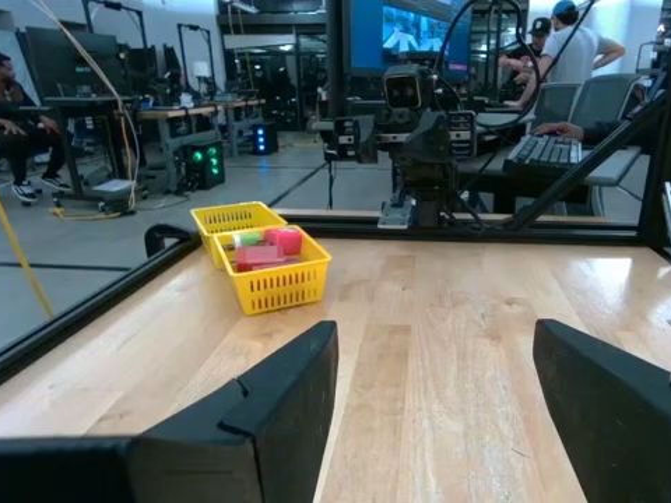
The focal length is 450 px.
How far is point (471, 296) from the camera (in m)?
0.552
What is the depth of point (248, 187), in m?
4.583
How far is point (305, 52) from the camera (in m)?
5.134
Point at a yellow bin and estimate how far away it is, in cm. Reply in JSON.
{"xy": [274, 288], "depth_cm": 49.5}
